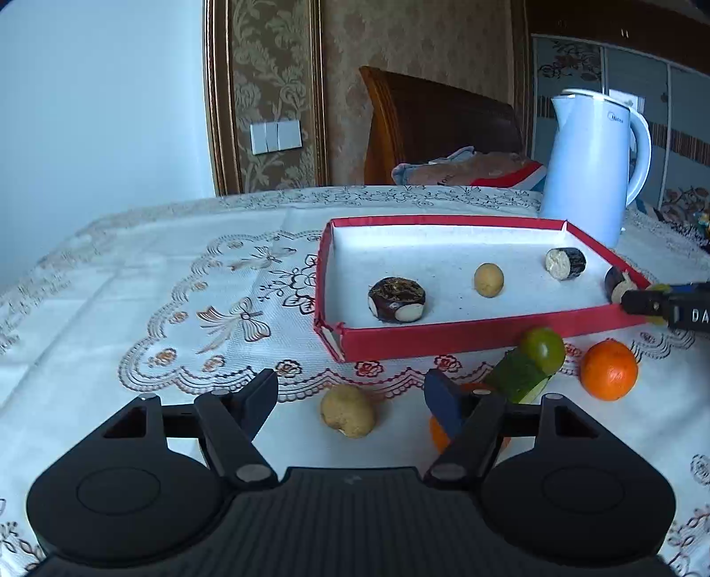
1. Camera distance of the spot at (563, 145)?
Approximately 0.385 m
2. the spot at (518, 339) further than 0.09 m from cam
Yes
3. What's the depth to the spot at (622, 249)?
Approximately 0.389 m
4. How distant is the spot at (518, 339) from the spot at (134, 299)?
Approximately 0.350 m
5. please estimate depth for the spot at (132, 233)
Approximately 0.471 m
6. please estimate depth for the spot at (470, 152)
Approximately 1.526 m
